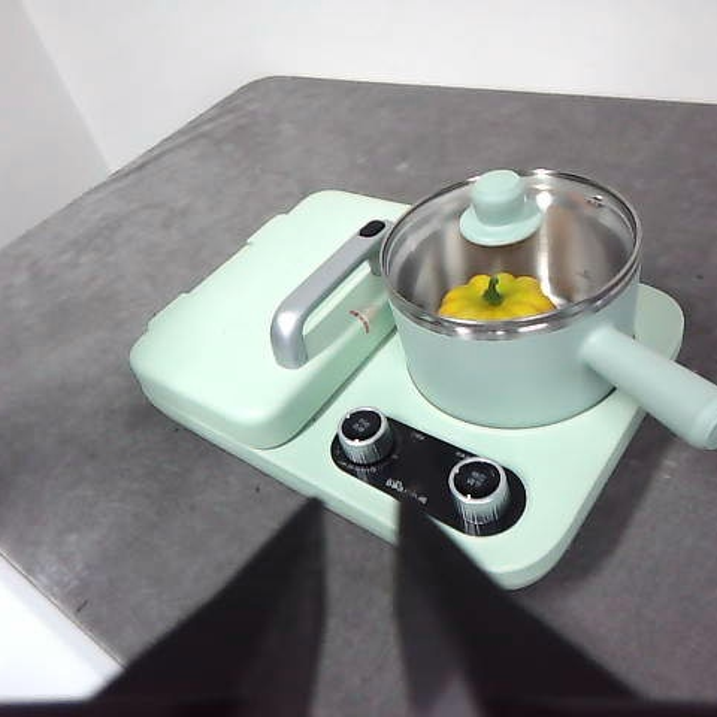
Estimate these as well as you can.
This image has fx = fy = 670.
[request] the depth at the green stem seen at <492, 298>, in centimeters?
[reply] Somewhere near 43.4 cm.
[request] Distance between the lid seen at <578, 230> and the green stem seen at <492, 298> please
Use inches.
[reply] Straight line: 2.6 in.
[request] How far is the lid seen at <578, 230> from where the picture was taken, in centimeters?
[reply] The camera is 42.4 cm from the lid seen at <578, 230>.
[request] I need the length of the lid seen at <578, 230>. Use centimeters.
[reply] Maybe 15.2 cm.
